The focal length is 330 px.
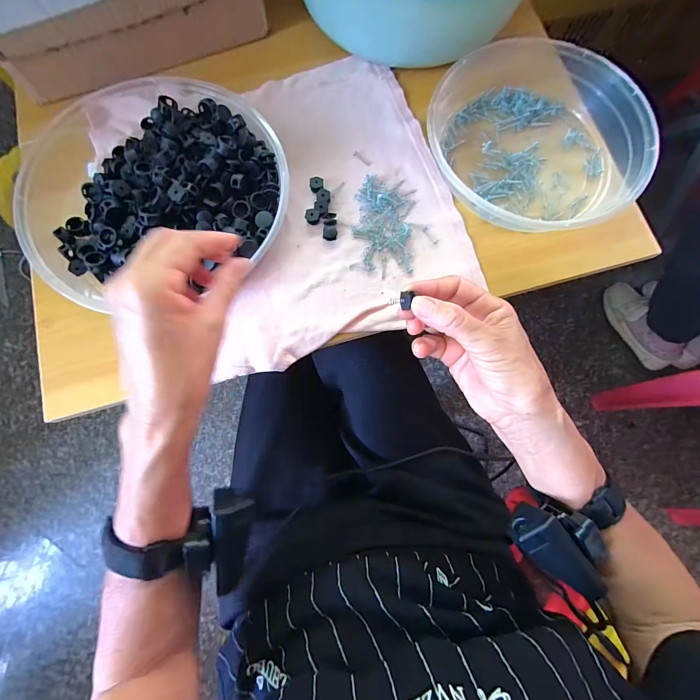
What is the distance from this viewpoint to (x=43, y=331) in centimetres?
30.2

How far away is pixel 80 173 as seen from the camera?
0.329 meters

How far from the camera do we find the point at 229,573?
0.235m

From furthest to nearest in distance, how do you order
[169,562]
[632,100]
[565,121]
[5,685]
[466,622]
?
1. [5,685]
2. [565,121]
3. [632,100]
4. [466,622]
5. [169,562]

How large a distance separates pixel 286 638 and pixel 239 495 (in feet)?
0.474

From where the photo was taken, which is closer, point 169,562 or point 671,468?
point 169,562

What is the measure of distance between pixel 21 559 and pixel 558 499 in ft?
3.457

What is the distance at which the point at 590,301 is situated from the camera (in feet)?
2.910

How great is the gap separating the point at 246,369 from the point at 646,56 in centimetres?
138.2

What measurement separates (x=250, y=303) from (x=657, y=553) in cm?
38.4

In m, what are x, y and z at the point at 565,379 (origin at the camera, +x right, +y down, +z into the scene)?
(0.543, 0.074, 0.840)

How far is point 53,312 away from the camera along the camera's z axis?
0.992 feet

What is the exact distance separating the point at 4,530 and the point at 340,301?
976mm

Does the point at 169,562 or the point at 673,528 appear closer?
the point at 169,562

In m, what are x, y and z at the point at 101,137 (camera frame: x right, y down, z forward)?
(-0.260, -0.222, 0.343)

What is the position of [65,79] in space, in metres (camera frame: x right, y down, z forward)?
(-0.293, -0.279, 0.339)

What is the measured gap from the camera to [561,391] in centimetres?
84.3

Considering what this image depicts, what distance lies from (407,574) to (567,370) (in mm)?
763

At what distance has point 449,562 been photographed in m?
0.295

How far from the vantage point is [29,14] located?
28.8 centimetres

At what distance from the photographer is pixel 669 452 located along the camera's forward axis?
778 millimetres

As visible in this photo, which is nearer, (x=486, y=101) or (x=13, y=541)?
(x=486, y=101)

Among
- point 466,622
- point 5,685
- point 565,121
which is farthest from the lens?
point 5,685
